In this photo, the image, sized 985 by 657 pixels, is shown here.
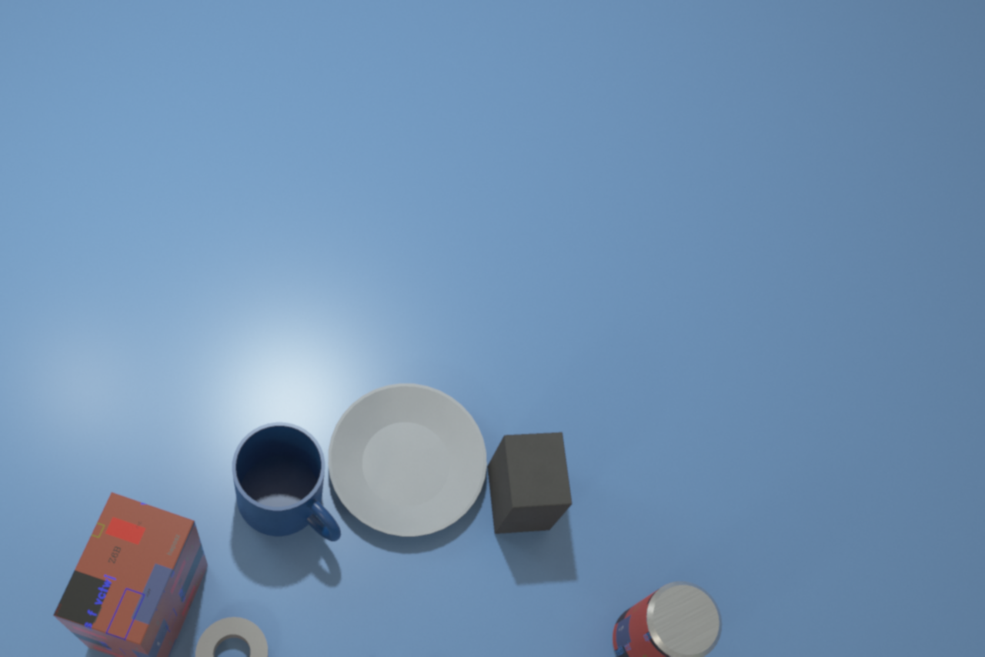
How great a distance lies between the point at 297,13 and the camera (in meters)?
1.291

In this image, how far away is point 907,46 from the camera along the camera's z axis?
1.422m

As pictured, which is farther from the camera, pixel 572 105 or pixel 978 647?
pixel 572 105

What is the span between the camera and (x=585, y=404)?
1155 mm

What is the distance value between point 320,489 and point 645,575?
32.7cm

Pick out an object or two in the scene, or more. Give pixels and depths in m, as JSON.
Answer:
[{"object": "box", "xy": [134, 581], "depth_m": 0.856}, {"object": "mug", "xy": [282, 481], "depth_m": 1.069}]

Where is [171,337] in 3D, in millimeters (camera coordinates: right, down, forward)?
(-314, 9, 1112)

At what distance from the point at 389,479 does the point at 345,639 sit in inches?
6.04

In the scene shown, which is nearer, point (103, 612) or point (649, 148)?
point (103, 612)

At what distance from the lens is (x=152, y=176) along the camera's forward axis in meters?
1.179

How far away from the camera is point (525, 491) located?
100.4 cm

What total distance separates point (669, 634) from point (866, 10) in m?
0.879

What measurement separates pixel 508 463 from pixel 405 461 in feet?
0.423

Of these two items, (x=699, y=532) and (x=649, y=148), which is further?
(x=649, y=148)

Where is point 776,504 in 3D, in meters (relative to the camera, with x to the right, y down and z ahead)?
(0.287, 0.177, 1.145)

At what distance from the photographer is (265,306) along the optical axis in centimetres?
114.1

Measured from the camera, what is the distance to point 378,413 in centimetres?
110.3

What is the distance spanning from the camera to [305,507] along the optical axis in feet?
3.255
